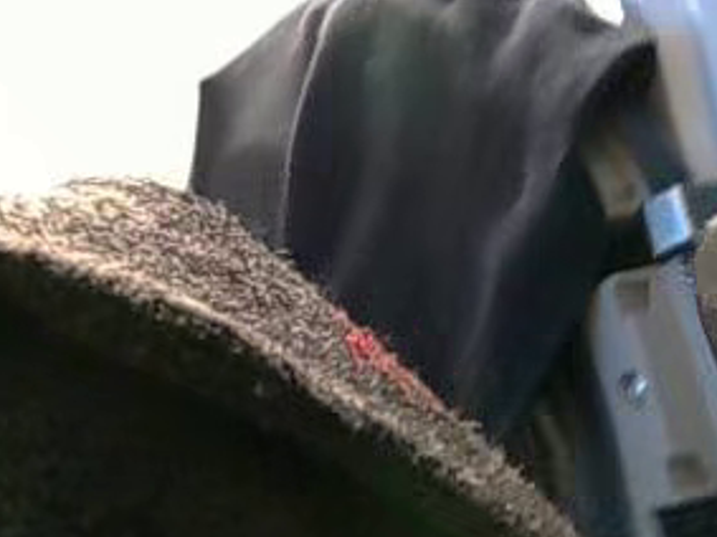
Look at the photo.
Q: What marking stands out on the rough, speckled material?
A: a small red patch
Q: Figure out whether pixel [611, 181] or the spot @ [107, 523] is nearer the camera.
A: The spot @ [107, 523]
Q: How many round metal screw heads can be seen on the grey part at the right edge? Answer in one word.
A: One
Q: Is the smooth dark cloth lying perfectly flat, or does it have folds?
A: The dark cloth has soft folds in it.
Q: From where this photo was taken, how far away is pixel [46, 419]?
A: 7.0 cm
